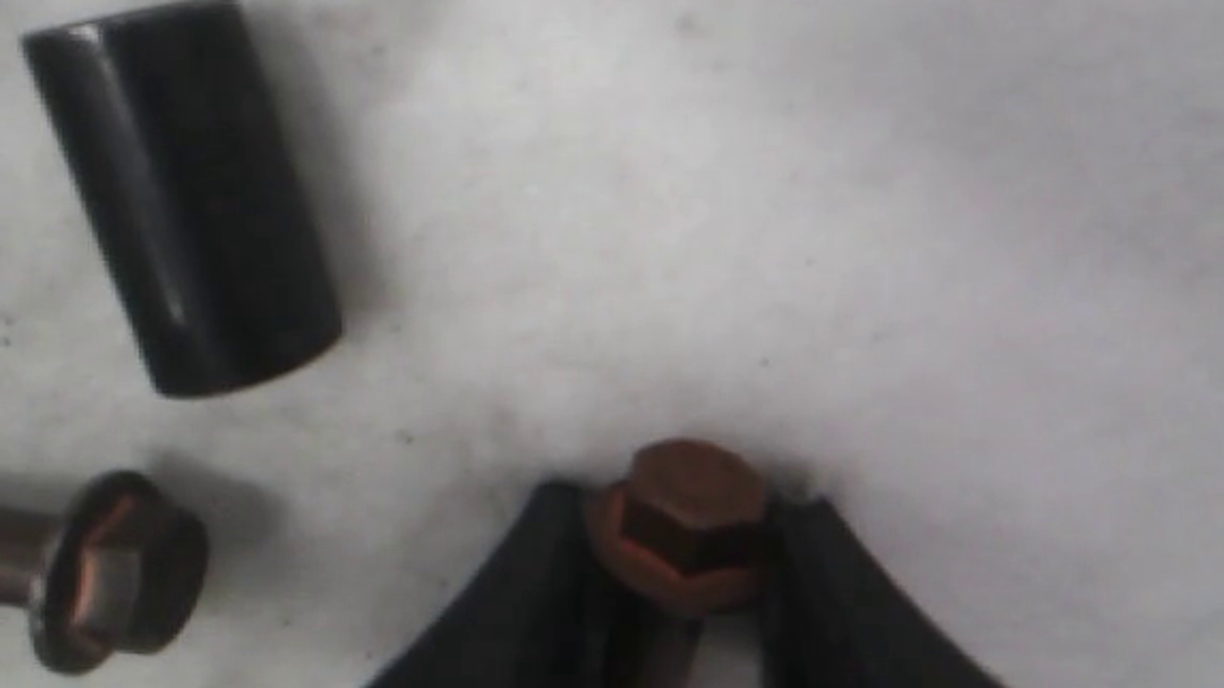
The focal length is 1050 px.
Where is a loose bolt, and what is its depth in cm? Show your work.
Location: (97, 569)
Endpoints: (81, 492), (128, 652)
Span in the image = sqrt((128 - 81)**2 + (652 - 492)**2) = 167 px
True span ~ 1.8 cm
Distance = focal length * true span / span in the image = 1050 * 1.8 / 167 = 11.3 cm
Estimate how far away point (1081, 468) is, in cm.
12.0
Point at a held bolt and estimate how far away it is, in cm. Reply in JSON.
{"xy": [680, 533], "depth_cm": 10.1}
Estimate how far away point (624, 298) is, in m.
0.111
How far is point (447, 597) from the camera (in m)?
0.123
